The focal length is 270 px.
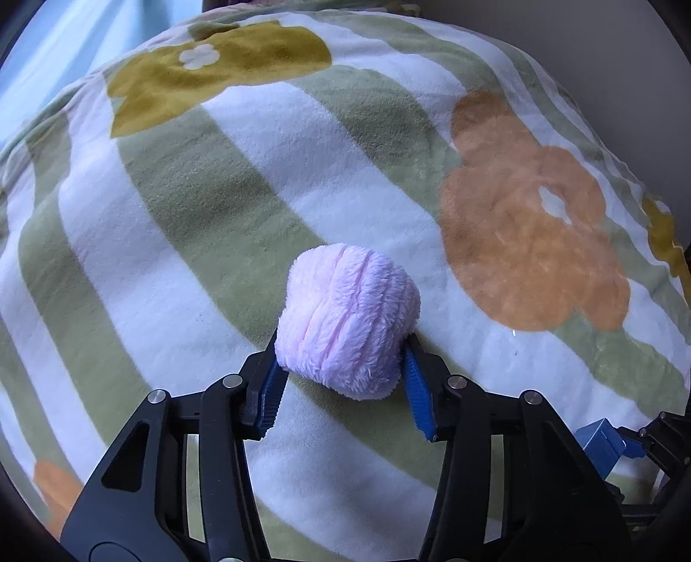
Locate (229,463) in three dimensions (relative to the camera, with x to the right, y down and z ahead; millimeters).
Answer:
(-28, 46, 48)

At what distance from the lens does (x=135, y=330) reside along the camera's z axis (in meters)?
0.124

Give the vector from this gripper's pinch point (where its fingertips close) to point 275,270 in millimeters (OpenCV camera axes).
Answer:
(-38, -37, 17)

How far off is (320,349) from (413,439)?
0.087 m

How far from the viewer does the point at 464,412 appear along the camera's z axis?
66 mm

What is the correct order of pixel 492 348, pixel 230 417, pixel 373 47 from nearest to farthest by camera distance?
pixel 230 417 → pixel 492 348 → pixel 373 47

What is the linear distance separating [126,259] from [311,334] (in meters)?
0.141

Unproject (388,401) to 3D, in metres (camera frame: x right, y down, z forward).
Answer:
(0.025, 0.069, 0.132)

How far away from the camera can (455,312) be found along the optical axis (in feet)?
0.496

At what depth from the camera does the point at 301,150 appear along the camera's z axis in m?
0.169

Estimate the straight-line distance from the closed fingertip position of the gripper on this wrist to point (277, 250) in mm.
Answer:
65

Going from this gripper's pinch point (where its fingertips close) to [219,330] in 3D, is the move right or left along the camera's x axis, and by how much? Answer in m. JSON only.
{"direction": "left", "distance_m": 0.068}

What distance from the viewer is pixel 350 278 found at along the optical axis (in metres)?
0.099

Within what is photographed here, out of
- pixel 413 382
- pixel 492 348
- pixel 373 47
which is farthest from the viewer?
pixel 373 47

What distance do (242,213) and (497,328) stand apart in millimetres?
179

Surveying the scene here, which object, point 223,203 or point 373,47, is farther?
point 373,47

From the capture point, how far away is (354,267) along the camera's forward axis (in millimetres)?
100

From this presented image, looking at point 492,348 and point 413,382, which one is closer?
point 413,382

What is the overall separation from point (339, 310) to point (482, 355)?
0.351 feet

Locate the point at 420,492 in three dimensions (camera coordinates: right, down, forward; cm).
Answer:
(4.5, 12.4, 10.9)

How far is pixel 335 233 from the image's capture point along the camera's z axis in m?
0.158

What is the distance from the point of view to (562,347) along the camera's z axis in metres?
0.142

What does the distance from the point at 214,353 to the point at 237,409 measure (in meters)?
0.067

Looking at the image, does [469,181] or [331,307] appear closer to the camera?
[331,307]

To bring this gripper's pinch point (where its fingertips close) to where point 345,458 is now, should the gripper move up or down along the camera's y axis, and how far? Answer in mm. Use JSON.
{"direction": "down", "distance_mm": 64}

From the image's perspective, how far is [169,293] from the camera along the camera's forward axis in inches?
5.31

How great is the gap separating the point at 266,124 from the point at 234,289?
0.405 feet
